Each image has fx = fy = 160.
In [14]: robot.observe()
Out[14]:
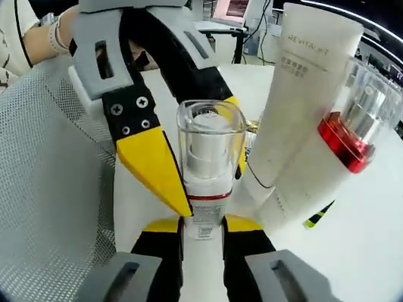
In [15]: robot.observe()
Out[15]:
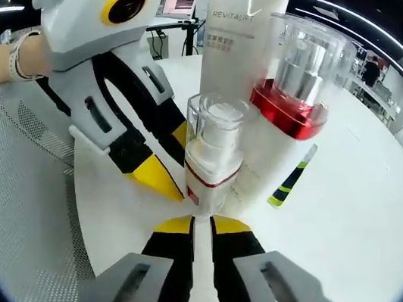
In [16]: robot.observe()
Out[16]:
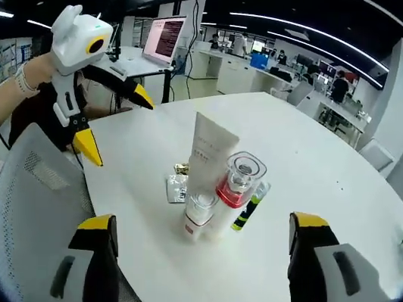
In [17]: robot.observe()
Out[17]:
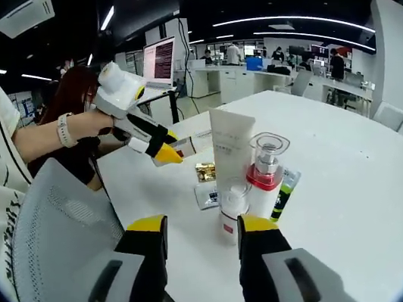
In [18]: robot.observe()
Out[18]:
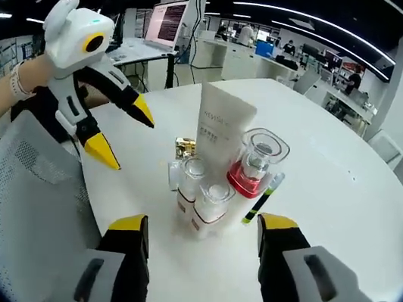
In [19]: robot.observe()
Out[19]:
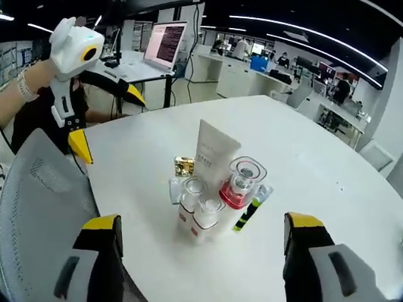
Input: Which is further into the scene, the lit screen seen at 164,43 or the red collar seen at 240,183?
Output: lit screen
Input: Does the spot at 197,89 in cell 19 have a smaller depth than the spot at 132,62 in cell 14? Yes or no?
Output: No.
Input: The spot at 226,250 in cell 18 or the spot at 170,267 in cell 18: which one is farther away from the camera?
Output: spot at 226,250 in cell 18
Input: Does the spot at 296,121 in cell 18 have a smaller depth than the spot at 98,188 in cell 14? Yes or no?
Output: No.
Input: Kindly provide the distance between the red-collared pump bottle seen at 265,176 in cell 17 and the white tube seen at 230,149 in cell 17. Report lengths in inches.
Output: 2.0
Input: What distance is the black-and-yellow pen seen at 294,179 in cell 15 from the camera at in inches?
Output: 7.2
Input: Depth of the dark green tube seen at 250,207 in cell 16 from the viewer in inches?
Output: 12.0
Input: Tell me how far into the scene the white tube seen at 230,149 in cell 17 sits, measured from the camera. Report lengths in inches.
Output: 7.3
